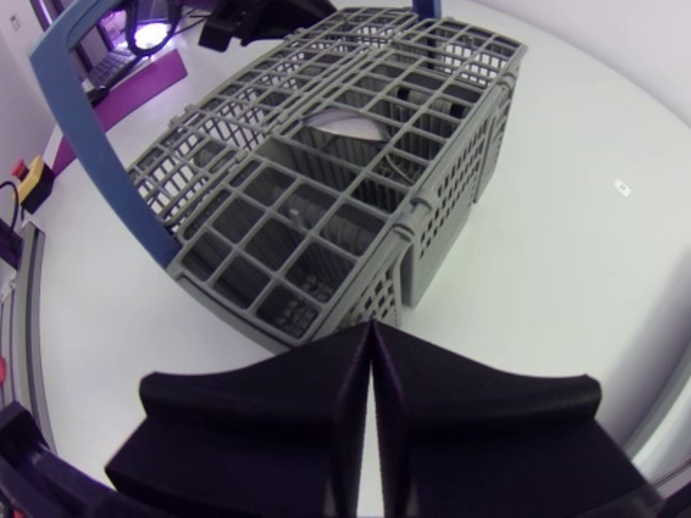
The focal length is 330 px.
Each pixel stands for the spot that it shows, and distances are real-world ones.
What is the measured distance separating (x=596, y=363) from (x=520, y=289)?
78 millimetres

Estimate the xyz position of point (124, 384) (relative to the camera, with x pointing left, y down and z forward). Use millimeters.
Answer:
(188, 107, 215)

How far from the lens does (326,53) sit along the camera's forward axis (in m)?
0.167

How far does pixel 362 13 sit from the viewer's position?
0.183 metres

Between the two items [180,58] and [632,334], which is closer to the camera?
[632,334]

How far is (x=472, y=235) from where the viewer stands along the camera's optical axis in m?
0.227

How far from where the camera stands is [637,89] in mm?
289

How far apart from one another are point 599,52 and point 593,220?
0.387 meters

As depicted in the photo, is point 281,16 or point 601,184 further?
point 601,184

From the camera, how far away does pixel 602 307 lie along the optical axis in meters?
0.180

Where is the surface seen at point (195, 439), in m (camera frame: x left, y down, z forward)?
(0.022, 0.026, 0.039)

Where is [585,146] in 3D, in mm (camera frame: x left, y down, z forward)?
(-240, -113, 251)

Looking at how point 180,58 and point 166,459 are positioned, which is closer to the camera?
point 166,459

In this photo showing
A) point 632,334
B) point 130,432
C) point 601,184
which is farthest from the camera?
point 601,184

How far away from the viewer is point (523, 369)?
0.176m

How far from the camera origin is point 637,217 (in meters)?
0.204

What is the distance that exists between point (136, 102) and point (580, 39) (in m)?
0.796

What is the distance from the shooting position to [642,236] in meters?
0.195

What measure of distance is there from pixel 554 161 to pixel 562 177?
0.020m

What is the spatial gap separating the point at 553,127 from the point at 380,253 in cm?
29.0

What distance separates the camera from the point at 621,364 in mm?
157

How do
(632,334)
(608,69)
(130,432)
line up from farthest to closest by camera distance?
(608,69)
(130,432)
(632,334)

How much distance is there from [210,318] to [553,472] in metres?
0.240
